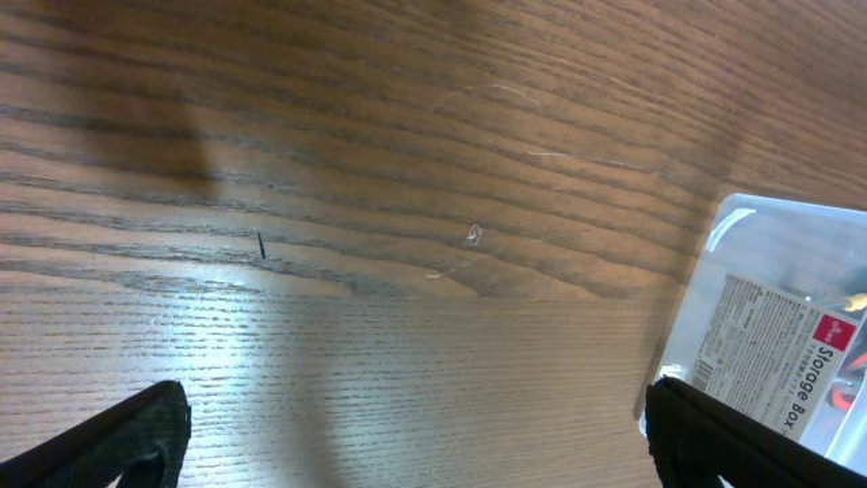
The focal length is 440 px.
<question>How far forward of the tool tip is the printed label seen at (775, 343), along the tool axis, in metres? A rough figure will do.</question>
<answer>Close to 0.10 m.</answer>
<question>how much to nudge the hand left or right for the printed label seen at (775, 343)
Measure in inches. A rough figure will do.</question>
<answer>That's 6 in right.</answer>
